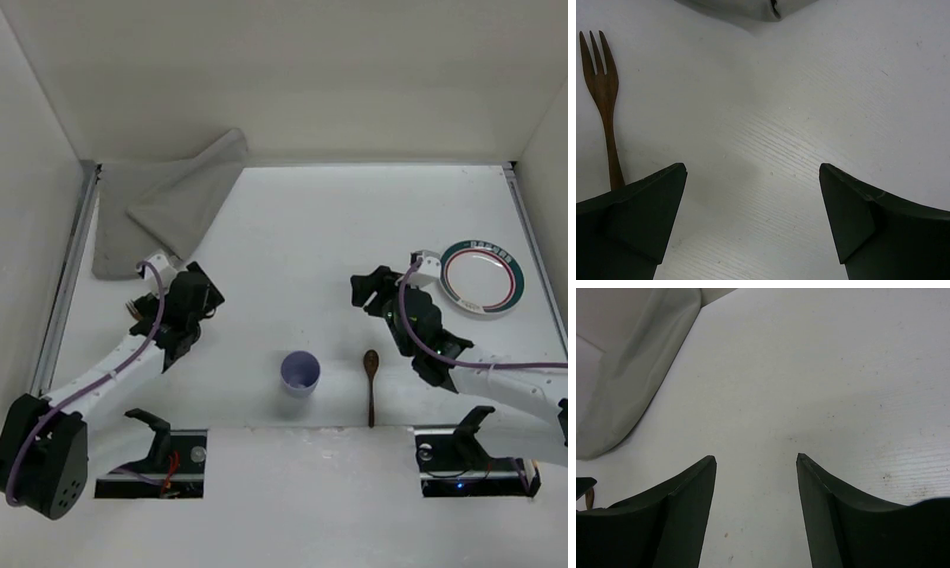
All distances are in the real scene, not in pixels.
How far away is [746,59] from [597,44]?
0.416 ft

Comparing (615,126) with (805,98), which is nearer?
(615,126)

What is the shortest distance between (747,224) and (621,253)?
0.475 ft

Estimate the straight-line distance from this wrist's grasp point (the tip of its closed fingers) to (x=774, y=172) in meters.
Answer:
0.078

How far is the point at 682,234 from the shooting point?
20.1 centimetres

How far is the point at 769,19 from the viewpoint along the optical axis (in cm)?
22.4

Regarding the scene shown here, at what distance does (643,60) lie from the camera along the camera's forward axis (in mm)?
198

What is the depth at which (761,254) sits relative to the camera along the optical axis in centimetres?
21.9

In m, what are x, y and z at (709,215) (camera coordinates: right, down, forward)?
(-0.050, 0.066, 0.208)

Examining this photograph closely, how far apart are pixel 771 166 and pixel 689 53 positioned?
5.14 inches

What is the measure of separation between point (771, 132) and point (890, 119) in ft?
0.464

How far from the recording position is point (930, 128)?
27.4 cm

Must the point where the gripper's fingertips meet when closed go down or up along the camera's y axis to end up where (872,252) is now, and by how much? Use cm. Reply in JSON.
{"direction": "down", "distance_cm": 2.3}

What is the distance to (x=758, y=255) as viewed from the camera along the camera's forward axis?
0.218 metres

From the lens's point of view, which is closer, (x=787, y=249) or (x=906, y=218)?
(x=906, y=218)

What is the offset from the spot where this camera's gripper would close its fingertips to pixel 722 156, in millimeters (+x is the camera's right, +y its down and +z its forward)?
(-33, -4, 64)

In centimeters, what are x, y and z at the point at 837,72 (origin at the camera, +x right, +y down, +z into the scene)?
(7.7, -7.6, 24.4)

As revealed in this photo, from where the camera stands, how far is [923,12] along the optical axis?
28.0 centimetres

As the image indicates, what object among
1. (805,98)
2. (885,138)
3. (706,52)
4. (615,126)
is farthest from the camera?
(885,138)

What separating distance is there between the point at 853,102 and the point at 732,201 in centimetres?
16.3

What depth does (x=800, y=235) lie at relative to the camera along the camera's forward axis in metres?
0.227

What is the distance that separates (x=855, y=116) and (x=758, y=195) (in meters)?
0.134

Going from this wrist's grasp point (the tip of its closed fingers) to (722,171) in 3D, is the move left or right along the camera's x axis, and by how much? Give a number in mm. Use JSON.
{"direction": "left", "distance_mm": 33}

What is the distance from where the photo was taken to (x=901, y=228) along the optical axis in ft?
0.211

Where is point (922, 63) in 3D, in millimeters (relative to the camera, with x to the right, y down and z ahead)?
(191, -96, 274)

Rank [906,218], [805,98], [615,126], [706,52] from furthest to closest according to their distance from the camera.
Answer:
1. [805,98]
2. [706,52]
3. [615,126]
4. [906,218]
